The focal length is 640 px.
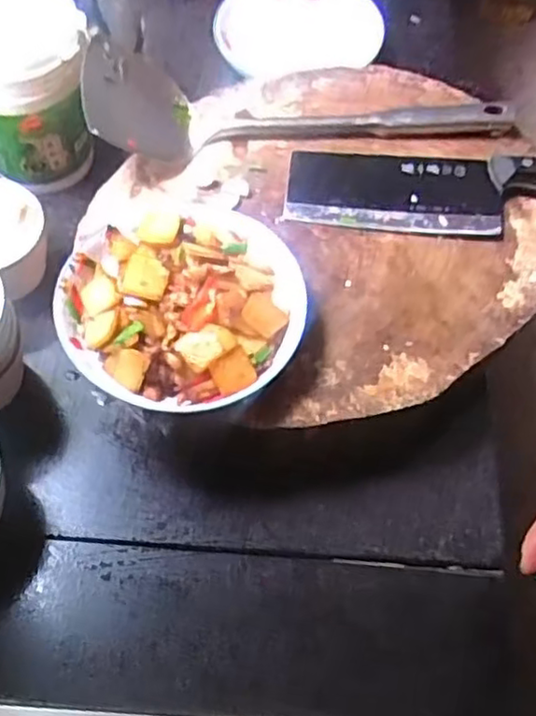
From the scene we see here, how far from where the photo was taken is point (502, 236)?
0.60 m

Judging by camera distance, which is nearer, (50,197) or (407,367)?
(407,367)

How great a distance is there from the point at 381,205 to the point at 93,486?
35.0 cm

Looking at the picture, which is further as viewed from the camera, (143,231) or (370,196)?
(370,196)

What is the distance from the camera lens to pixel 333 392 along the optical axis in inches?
20.05

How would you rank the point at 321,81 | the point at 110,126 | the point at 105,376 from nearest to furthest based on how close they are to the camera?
1. the point at 105,376
2. the point at 110,126
3. the point at 321,81

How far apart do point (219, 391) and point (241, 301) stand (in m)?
0.07

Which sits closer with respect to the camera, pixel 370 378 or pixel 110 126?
pixel 370 378

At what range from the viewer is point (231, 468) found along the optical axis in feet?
1.79

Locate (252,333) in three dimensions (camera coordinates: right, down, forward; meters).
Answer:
(-0.013, -0.013, 0.497)

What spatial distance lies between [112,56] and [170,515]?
39.8 cm

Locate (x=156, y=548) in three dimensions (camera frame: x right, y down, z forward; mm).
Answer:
(-93, 157, 504)

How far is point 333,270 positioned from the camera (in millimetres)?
577

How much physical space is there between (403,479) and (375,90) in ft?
1.24

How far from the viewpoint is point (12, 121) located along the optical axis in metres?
0.64

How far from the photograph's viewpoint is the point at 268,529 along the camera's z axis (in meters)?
0.52

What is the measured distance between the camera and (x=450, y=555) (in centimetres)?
51.4

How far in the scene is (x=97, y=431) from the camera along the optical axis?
0.56 meters

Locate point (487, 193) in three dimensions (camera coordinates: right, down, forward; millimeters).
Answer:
(186, -130, 617)

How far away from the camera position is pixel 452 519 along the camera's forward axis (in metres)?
0.53

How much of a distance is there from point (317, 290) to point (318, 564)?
0.23m

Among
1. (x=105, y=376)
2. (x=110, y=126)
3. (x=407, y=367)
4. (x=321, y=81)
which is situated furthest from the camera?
(x=321, y=81)

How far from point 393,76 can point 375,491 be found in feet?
1.33
